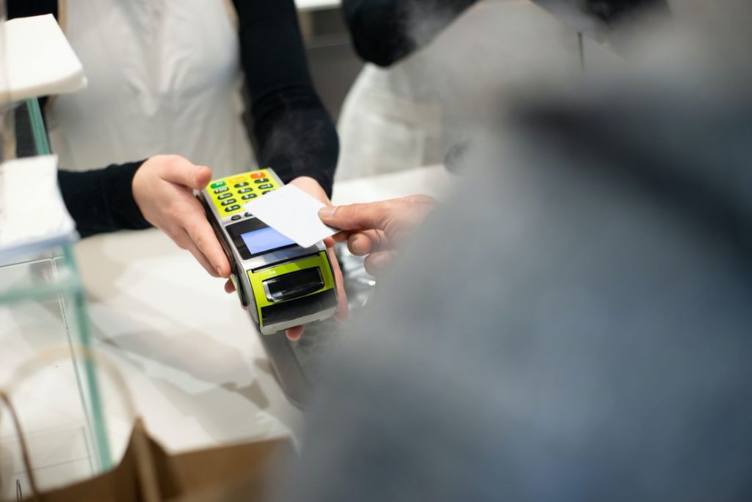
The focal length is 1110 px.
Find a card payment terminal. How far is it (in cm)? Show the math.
Position in the image: (269, 257)
Endpoints: (219, 179), (309, 320)
Size in pixels = sqrt((309 - 219)**2 + (320 - 179)**2) = 167 px
Actual size ~ 16.5 cm
Distance = focal length * actual size / size in pixels = 1110 * 16.5 / 167 = 109.7 cm
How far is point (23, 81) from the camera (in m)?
0.99
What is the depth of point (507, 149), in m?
0.70
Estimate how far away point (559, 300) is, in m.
0.69
